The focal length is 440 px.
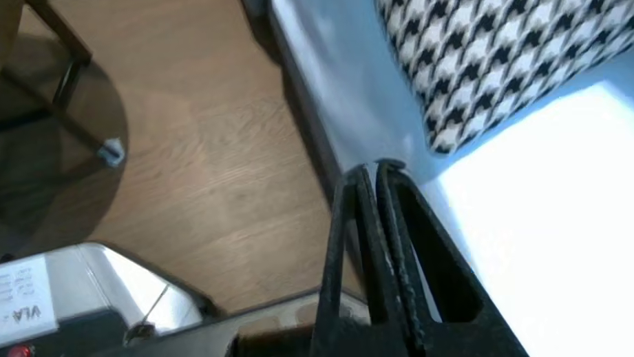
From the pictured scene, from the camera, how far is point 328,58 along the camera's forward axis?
0.47 metres

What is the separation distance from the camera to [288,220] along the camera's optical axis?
94.0cm

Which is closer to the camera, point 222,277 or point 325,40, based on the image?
point 325,40

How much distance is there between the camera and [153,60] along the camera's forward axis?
98.7cm

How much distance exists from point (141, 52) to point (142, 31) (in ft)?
0.18

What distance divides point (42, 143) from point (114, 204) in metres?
0.21

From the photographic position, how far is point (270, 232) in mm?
931

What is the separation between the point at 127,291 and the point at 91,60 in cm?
61.4

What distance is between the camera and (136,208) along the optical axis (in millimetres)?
911

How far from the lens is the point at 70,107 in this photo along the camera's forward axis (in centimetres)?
94.8

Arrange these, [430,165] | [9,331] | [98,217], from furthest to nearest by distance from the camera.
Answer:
[98,217] → [9,331] → [430,165]

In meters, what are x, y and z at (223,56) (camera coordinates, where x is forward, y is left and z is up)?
(1.004, 0.214, 0.278)

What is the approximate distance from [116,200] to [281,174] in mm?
350

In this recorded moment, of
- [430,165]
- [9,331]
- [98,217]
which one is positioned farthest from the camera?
[98,217]

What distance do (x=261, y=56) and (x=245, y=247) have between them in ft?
1.43

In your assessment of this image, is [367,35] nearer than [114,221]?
Yes

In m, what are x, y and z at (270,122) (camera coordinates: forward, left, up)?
(0.979, 0.103, 0.124)

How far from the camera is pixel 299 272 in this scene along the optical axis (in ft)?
3.03

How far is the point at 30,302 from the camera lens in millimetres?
588

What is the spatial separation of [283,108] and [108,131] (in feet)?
1.26

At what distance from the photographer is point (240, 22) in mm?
1032

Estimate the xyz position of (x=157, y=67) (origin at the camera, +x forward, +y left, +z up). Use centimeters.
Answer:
(98.4, 36.1, 25.2)

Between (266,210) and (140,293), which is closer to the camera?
(140,293)
